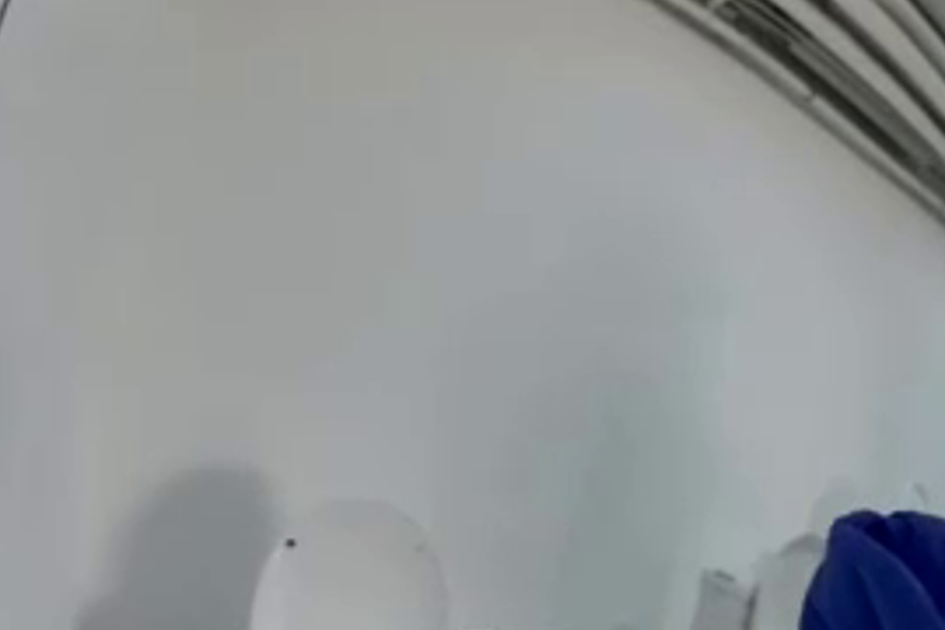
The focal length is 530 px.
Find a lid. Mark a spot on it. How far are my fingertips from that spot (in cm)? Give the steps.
Where the fingertips would meet: pixel (517, 622), depth ≈ 11.0 cm
Lid: pixel (348, 593), depth ≈ 96.4 cm
Forward = object depth − fingertip depth = 96.4 − 11.0 = 85.4 cm
Right of the fingertips ≈ -26.5 cm
Down from the fingertips ≈ 36.0 cm
Total distance = √(forward² + right² + down²) = √(85.4² + (-26.5)² + 36.0²) = 96.4 cm
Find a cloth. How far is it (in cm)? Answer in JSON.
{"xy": [908, 614], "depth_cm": 13.9}
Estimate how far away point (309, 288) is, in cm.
118.7
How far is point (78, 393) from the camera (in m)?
1.00
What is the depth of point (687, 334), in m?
1.64
